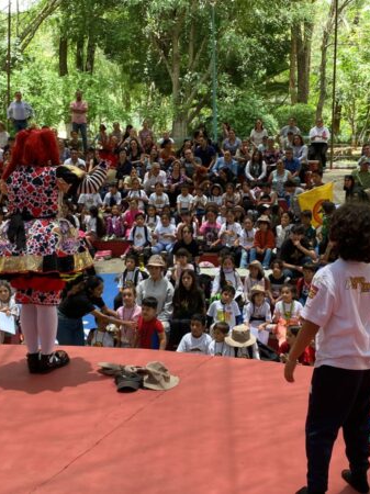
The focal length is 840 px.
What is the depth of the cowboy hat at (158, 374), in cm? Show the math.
Opposite edges: (142, 378), (179, 378)
Actual span ≈ 18.8 cm
Span in the image = 179 − 142 = 37 px
Depth = focal length × actual span ÷ span in the image = 840 × 18.8 ÷ 37 = 426.8 cm
